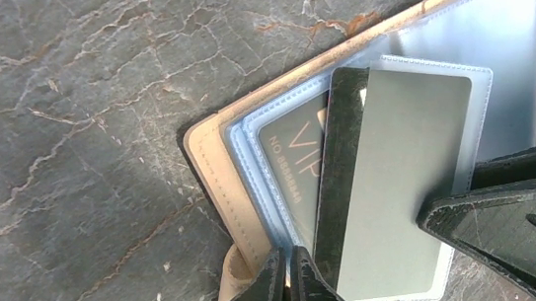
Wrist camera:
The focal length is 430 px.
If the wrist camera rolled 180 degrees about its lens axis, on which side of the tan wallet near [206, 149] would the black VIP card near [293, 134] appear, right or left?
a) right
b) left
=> b)
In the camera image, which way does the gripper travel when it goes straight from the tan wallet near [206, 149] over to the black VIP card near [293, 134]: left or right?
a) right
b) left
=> a)
